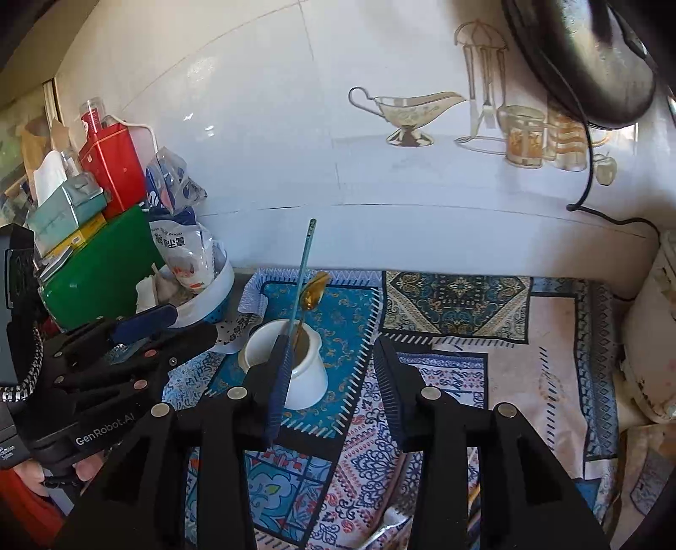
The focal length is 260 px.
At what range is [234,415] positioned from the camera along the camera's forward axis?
0.069 metres

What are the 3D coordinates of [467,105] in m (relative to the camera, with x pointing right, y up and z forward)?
(0.152, 0.193, 0.212)

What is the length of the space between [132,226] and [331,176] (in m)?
0.409

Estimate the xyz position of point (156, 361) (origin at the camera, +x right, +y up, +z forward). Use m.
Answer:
(-0.088, -0.041, 0.106)

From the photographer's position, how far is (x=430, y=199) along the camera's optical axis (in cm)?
30.8

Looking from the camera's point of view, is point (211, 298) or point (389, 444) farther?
point (211, 298)

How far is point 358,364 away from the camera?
355 millimetres

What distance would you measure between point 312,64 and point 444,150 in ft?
0.621

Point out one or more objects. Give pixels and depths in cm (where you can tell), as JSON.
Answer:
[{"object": "red tin", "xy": [112, 169]}, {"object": "green board", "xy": [106, 271], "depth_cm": 36.0}]

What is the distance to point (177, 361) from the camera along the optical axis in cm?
12.0

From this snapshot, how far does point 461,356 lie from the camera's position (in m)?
0.324

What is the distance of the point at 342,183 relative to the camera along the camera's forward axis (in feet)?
1.100

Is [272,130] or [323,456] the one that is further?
[272,130]

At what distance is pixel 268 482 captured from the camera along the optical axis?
0.780 feet

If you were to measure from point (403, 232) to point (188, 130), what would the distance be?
15.19 inches

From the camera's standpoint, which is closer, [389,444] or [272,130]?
[389,444]

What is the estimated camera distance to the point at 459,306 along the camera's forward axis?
1.221ft

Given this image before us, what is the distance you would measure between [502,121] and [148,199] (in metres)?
0.479
